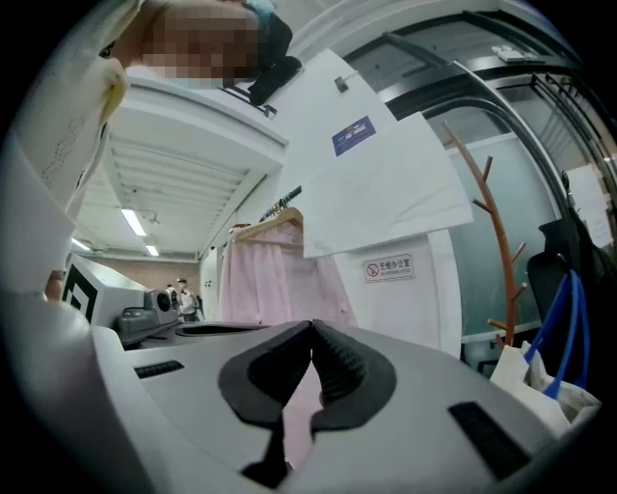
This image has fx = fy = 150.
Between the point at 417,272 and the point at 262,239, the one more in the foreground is the point at 262,239.
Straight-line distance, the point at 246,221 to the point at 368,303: 1.78 m.
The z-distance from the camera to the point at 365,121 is 0.74 m.
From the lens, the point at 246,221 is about 1.86 m away.
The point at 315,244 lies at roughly 0.41 m from the camera.
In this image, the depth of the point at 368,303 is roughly 0.71 m.
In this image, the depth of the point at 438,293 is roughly 0.49 m.
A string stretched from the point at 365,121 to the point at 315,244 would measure 0.95 m.
